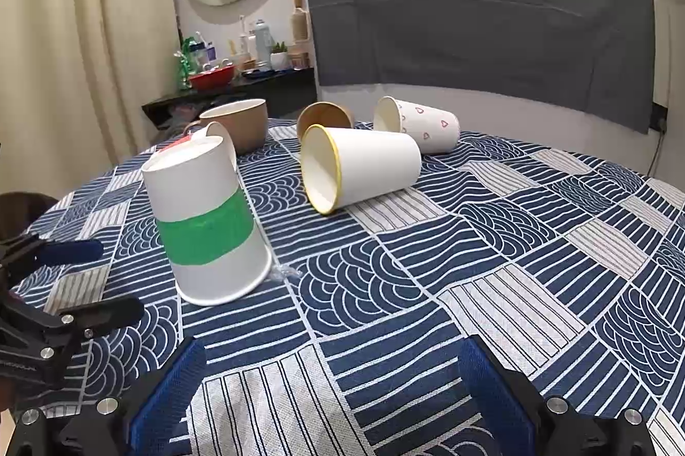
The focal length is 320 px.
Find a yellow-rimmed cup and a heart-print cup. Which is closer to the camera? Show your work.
Yellow-rimmed cup: at (347, 167), depth ≈ 22.8 cm
Heart-print cup: at (436, 130), depth ≈ 33.2 cm
Comparison: 22.8 < 33.2
Closer to the camera: yellow-rimmed cup
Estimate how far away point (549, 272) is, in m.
0.18
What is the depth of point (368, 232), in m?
0.24
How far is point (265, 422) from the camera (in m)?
0.13
